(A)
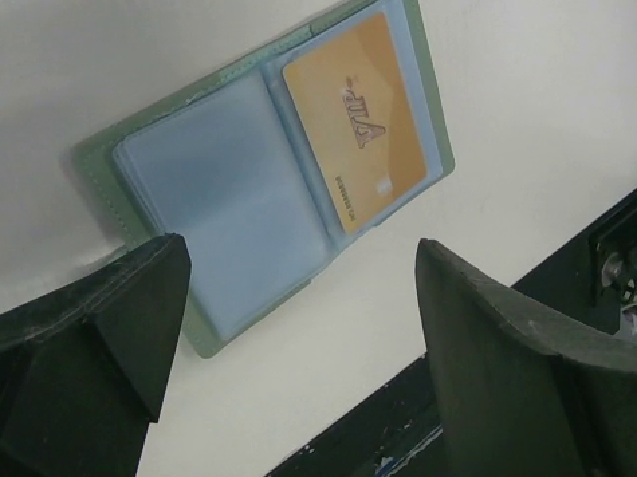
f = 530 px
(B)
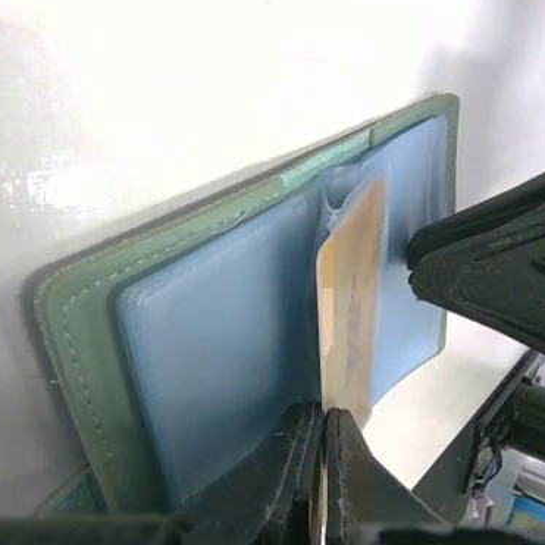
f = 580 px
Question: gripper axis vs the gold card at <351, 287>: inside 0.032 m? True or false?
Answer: True.

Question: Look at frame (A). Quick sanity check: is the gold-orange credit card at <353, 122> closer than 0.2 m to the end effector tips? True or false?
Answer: True.

